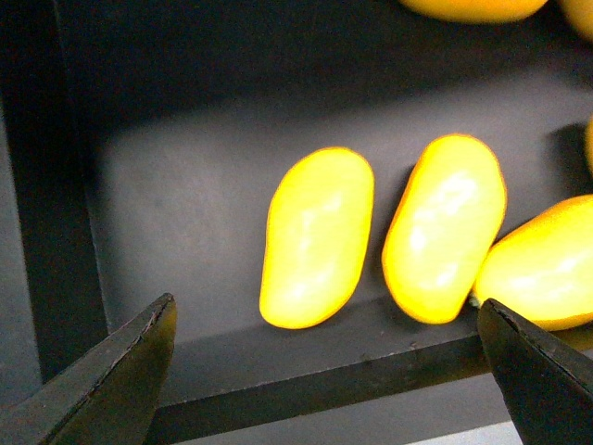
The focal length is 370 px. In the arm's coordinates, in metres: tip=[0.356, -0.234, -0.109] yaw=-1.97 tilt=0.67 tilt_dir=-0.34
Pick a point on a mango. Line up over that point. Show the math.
Mango: at (319, 236)
Going straight down, the gripper lands at: (318, 297)
Error right in the picture ~ 0.001 m
Error up in the picture ~ 0.030 m
Picture right, in the arm's axes = (cos(yaw), sin(yaw)) = (cos(-1.97), sin(-1.97)) = (-0.389, -0.921)
Picture up, in the arm's axes = (-sin(yaw), cos(yaw)) = (0.921, -0.389)
Move = error right * picture right + error up * picture up = 0.001 * (-0.389, -0.921) + 0.030 * (0.921, -0.389) = (0.027, -0.013) m
Goal = tip + move = (0.356, -0.234) + (0.027, -0.013) = (0.383, -0.247) m
Length of the move = sqrt(0.027**2 + (-0.013)**2) = 0.030 m
Already lined up (within 0.02 m)? 0.030 >= 0.02, so no
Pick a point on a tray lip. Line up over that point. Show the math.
Tray lip: at (372, 366)
Going straight down, the gripper lands at: (318, 297)
Error right in the picture ~ 0.030 m
Error up in the picture ~ -0.037 m
Picture right, in the arm's axes = (cos(yaw), sin(yaw)) = (cos(-1.97), sin(-1.97)) = (-0.389, -0.921)
Picture up, in the arm's axes = (-sin(yaw), cos(yaw)) = (0.921, -0.389)
Move = error right * picture right + error up * picture up = 0.030 * (-0.389, -0.921) + (-0.037) * (0.921, -0.389) = (-0.046, -0.013) m
Goal = tip + move = (0.356, -0.234) + (-0.046, -0.013) = (0.310, -0.247) m
Length of the move = sqrt((-0.046)**2 + (-0.013)**2) = 0.048 m
Already lined up (within 0.02 m)? 0.048 >= 0.02, so no
